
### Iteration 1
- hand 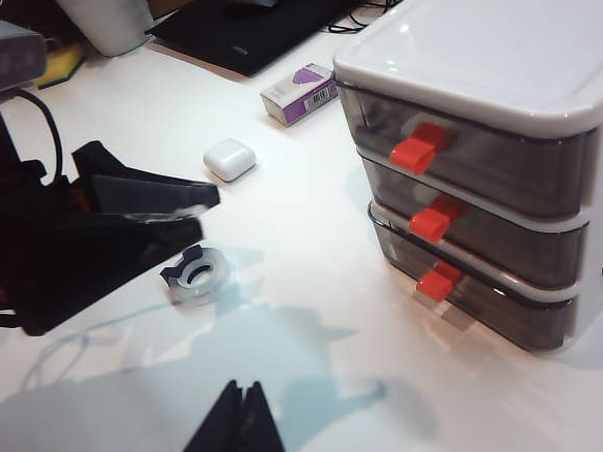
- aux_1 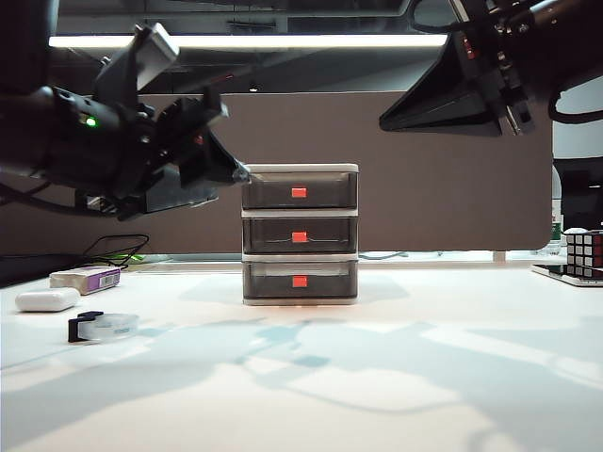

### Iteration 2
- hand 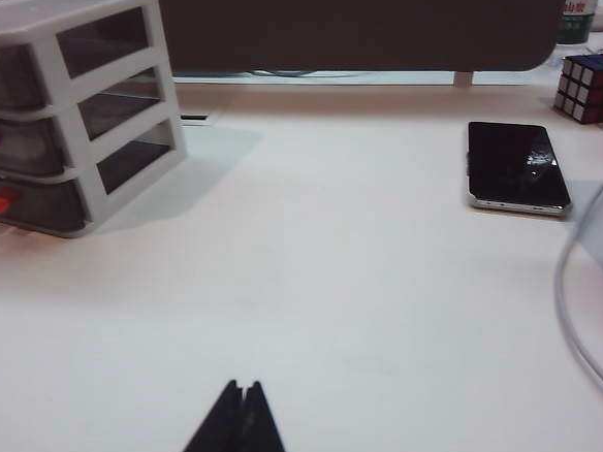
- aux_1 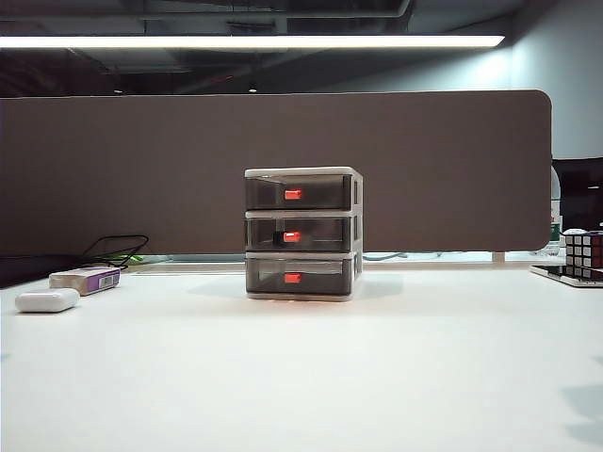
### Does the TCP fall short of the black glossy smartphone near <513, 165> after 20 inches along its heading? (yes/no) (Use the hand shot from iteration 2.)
no

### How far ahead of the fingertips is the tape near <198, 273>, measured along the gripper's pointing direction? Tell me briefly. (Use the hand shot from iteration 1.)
Roughly 9.8 inches.

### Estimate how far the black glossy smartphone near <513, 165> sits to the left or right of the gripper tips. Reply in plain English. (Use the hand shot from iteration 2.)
8.0 inches to the right to line up with the black glossy smartphone near <513, 165>.

